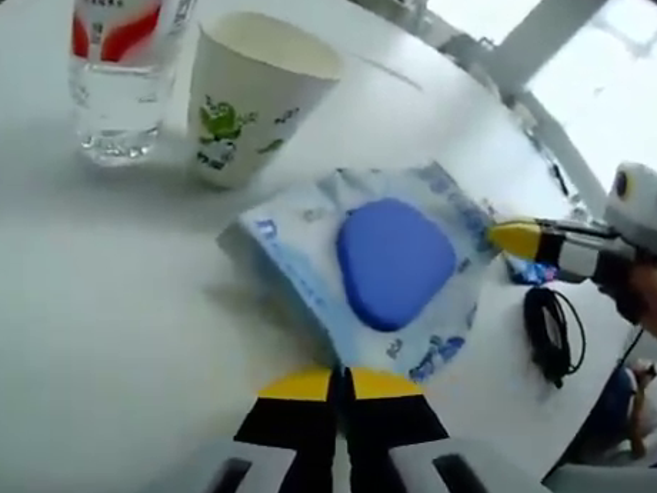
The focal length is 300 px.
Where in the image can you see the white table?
(2, 302)

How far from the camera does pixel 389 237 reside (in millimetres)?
184

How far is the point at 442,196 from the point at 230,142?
0.575ft

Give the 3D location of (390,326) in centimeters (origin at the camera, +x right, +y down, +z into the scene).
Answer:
(3.3, 4.2, 15.4)

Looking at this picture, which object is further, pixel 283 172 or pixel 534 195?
pixel 534 195

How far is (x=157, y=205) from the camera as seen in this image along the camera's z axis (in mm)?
133

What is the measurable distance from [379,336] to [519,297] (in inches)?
7.89

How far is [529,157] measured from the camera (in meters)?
0.719

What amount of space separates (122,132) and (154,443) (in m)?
0.137

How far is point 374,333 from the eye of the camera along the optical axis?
0.495ft

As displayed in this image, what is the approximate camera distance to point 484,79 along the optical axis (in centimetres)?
163.2

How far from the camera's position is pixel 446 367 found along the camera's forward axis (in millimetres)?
169

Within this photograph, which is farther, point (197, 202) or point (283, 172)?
point (283, 172)

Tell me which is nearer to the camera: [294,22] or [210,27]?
[210,27]

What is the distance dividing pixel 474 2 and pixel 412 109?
12.364ft

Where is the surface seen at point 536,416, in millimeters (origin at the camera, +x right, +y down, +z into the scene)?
(183, 152, 190)

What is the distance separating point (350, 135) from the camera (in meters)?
0.250

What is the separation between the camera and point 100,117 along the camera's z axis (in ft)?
0.332
